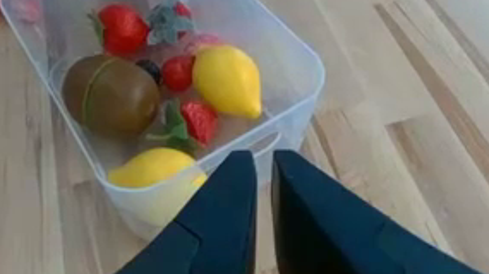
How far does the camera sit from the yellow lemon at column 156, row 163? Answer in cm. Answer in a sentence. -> The z-distance from the camera to the yellow lemon at column 156, row 163 is 29.9 centimeters.
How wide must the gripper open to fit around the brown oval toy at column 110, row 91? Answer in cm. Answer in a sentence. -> A gripper closing on the brown oval toy at column 110, row 91 needs an opening of about 6.6 centimeters.
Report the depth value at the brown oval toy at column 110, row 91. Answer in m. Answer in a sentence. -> The camera sees the brown oval toy at column 110, row 91 at a depth of 0.355 meters.
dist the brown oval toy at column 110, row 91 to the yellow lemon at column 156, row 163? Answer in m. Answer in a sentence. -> As the crow flies, the brown oval toy at column 110, row 91 to the yellow lemon at column 156, row 163 is 0.076 meters.
